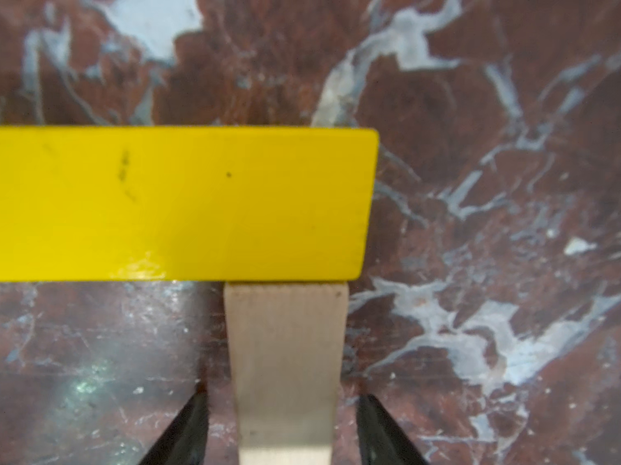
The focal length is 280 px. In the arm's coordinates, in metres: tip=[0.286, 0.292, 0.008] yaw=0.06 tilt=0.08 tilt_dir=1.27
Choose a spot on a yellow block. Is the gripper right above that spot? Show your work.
Yellow block: at (31, 202)
Going straight down, the gripper lands at: (283, 404)
Offset right in the image ≈ -0.050 m
Offset up in the image ≈ 0.069 m
Image right, in the arm's axes = (cos(yaw), sin(yaw)) = (cos(0.06), sin(0.06)) = (0.998, 0.060)
Image up, in the arm's axes = (-sin(yaw), cos(yaw)) = (-0.060, 0.998)
Move = offset right × image right + offset up × image up = -0.050 × (0.998, 0.060) + 0.069 × (-0.060, 0.998) = (-0.054, 0.066) m
New position = tip + move = (0.286, 0.292) + (-0.054, 0.066) = (0.232, 0.358) m
Distance to move = √((-0.054)² + 0.066²) = 0.085 m
Lined up (within 0.02 m)? 0.085 ≥ 0.02, so no
